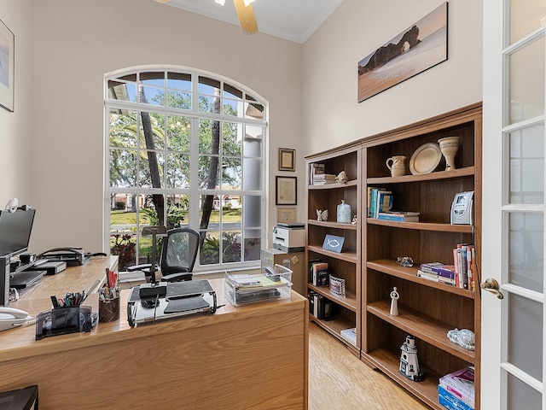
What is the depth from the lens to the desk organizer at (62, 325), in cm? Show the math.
Edge pixels: (35, 327), (97, 317)
Actual size across the view ≈ 22.4 cm
Size in the image = √((97 − 35)² + (327 − 317)²) = 63 px
Focal length ≈ 280 px
Depth = focal length × actual size ÷ size in the image = 280 × 22.4 ÷ 63 = 99.6 cm
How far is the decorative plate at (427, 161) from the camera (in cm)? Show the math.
Edge pixels: (410, 159), (441, 159)
Actual size across the view ≈ 23.6 cm
Size in the image = 441 − 410 = 31 px
Depth = focal length × actual size ÷ size in the image = 280 × 23.6 ÷ 31 = 213.2 cm
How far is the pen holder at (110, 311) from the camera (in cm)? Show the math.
Edge pixels: (109, 298), (109, 322)
Actual size across the view ≈ 9.5 cm
Size in the image = 322 − 298 = 24 px
Depth = focal length × actual size ÷ size in the image = 280 × 9.5 ÷ 24 = 110.8 cm
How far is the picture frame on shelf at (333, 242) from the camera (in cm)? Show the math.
Edge pixels: (323, 241), (343, 245)
Actual size across the view ≈ 22.2 cm
Size in the image = √((343 − 323)² + (245 − 241)²) = 20 px
Depth = focal length × actual size ÷ size in the image = 280 × 22.2 ÷ 20 = 310.8 cm
